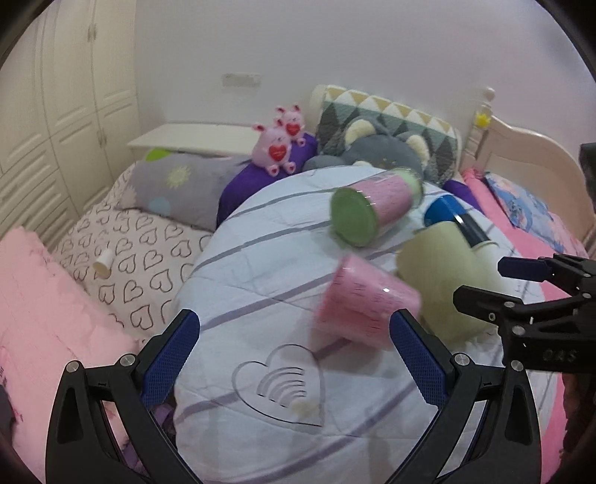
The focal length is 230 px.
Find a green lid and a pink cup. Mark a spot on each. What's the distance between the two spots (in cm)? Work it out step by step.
Green lid: pixel (354, 220), depth ≈ 23.4 cm
Pink cup: pixel (361, 299), depth ≈ 13.8 cm
Offset across the image ≈ 6.4 cm
Depth offset = 23.4 − 13.8 = 9.6 cm
Straight-line distance = √(offset across the image² + depth offset²) = √(6.4² + 9.6²) = 11.5 cm
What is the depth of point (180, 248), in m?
0.766
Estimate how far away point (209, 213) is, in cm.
81.5
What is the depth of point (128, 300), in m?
0.590
